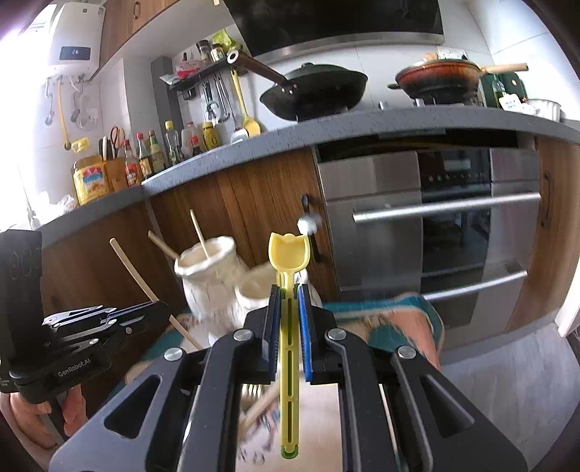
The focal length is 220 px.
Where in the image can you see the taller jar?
(208, 280)

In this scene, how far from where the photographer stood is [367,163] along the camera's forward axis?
39.1 centimetres

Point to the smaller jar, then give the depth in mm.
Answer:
[255,291], 253 mm

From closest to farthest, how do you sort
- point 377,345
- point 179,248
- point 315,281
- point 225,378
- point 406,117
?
1. point 225,378
2. point 377,345
3. point 406,117
4. point 315,281
5. point 179,248

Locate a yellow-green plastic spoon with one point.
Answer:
(288, 254)

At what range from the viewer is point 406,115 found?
0.31m

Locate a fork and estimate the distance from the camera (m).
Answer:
(253, 392), 0.222 m

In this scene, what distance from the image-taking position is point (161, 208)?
0.55 meters

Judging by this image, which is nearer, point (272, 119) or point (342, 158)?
point (342, 158)

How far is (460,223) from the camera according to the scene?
38.1 cm

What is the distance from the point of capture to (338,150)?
436 mm

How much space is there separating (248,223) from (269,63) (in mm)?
808

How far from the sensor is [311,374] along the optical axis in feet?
0.20

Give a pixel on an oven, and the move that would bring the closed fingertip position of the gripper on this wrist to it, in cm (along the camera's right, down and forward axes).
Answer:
(435, 225), offset (31.4, -6.4, 27.1)

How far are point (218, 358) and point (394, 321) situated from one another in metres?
0.28

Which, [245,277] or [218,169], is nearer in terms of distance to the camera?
[245,277]

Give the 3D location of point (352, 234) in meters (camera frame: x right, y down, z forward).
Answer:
(0.137, -0.009, 0.454)

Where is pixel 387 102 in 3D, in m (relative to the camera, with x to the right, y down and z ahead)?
(0.438, -0.589, 0.772)

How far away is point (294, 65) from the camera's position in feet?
2.59

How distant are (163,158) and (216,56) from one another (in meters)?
0.53

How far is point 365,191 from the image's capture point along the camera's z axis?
0.41 metres

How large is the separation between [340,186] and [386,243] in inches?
6.23
